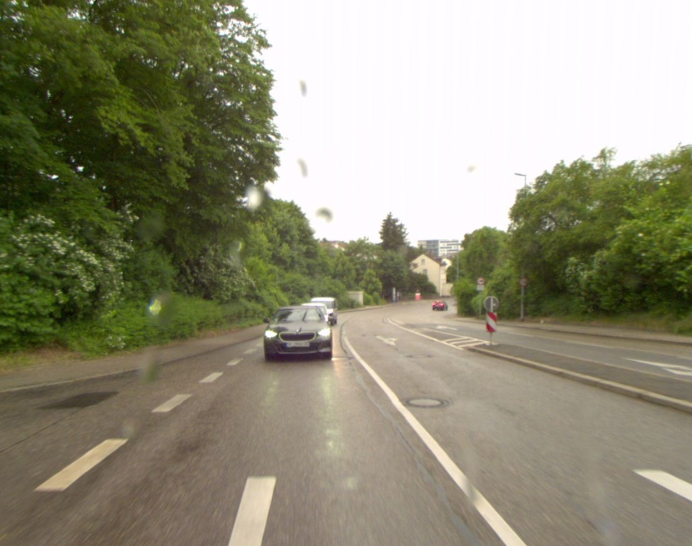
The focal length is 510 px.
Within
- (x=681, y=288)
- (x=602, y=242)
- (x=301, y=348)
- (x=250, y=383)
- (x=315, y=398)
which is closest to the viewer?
(x=315, y=398)

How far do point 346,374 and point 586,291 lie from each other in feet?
71.2

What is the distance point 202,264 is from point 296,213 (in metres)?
52.9

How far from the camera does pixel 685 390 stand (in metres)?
8.46

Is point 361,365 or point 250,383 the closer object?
point 250,383

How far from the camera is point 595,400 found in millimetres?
8193

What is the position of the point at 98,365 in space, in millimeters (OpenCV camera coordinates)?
(-6730, 2514, 12916)

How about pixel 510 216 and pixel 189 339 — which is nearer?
pixel 189 339

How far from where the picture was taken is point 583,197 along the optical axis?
30.4m

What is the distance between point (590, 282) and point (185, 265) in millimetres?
19956

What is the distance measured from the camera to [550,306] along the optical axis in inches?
1316

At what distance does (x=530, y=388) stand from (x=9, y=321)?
1165 cm

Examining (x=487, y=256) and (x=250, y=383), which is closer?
(x=250, y=383)

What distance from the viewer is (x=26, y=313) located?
1170 cm

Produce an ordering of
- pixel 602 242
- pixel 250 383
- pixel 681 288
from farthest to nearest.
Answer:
1. pixel 602 242
2. pixel 681 288
3. pixel 250 383

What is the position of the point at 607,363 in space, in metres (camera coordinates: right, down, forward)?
(6.32, 2.28, 12.82)

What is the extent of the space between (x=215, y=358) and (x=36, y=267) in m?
5.57

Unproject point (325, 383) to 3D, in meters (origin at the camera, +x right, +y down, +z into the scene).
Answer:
(-0.50, 2.30, 10.31)

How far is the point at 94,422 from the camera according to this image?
691 cm

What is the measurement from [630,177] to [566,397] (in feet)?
69.9

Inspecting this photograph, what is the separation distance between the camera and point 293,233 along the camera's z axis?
6342 cm

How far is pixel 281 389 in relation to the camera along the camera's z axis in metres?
9.67

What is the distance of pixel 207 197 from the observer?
839 inches
